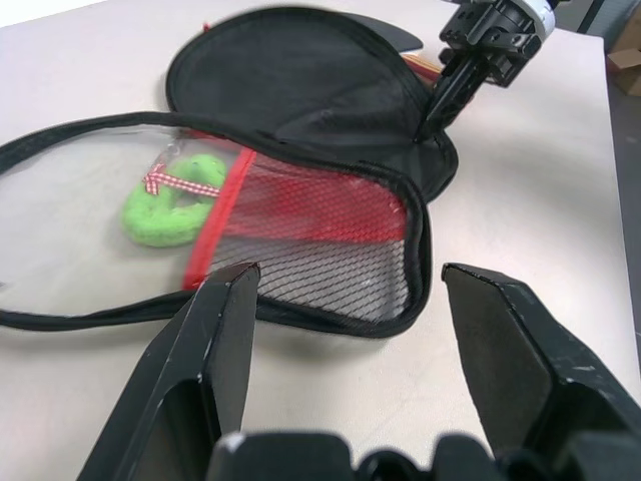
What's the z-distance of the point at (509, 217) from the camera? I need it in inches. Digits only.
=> 10.6
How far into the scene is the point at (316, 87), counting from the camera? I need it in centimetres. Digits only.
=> 33.9
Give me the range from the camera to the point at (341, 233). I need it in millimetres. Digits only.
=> 227
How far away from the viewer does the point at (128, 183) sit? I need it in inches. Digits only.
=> 9.6
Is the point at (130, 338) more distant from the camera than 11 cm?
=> yes
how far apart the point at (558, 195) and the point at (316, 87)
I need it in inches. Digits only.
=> 8.3
